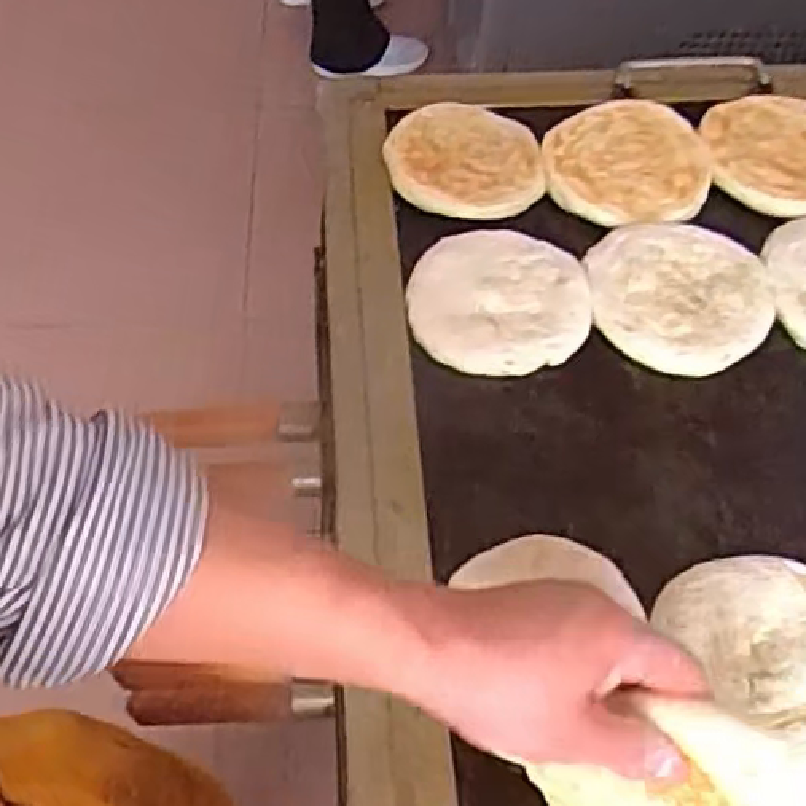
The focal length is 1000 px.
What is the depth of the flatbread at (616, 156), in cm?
78.2
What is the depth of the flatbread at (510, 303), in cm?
72.2
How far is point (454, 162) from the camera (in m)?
0.78
